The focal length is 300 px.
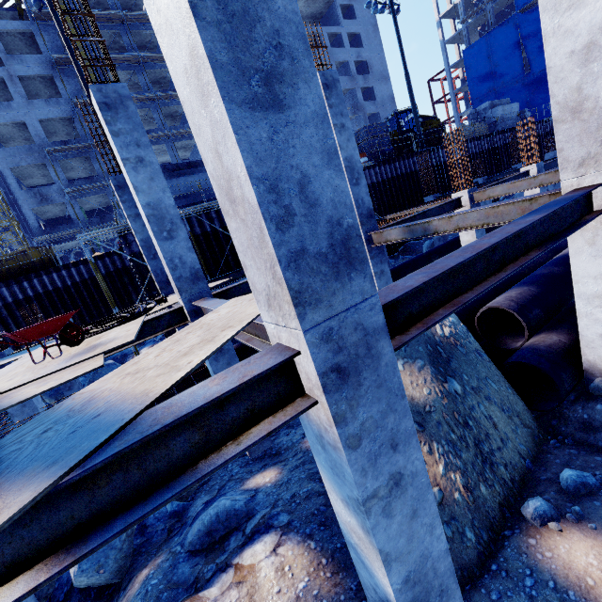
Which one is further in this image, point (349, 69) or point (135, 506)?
point (349, 69)

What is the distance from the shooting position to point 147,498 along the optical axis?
5.17ft

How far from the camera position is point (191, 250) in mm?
6133

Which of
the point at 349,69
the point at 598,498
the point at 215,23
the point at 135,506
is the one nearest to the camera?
the point at 215,23

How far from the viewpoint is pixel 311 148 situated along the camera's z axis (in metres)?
1.69

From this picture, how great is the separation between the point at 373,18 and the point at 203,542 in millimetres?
69233

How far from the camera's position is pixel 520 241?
332 centimetres

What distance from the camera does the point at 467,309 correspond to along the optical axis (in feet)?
22.6

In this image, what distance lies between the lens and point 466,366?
5.06 metres

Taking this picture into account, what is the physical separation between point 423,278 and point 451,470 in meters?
2.98

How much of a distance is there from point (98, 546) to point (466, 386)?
4922 mm

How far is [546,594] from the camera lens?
3.07 metres

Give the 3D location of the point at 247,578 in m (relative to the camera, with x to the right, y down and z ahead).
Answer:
(-0.78, 4.07, 4.41)

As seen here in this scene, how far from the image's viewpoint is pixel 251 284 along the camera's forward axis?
2.13 m

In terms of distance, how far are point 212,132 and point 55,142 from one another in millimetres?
41063

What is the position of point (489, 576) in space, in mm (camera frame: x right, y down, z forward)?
(2180, 3180, 3479)

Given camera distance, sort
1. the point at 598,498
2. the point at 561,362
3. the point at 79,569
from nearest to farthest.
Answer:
the point at 598,498 < the point at 561,362 < the point at 79,569

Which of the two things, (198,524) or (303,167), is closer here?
(303,167)

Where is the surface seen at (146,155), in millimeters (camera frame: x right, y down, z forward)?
(-2916, -2738, 5672)

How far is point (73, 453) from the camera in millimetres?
1475

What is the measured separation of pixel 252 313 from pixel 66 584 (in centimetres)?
759

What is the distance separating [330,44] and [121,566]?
6541 cm

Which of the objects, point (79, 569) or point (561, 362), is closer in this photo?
point (561, 362)
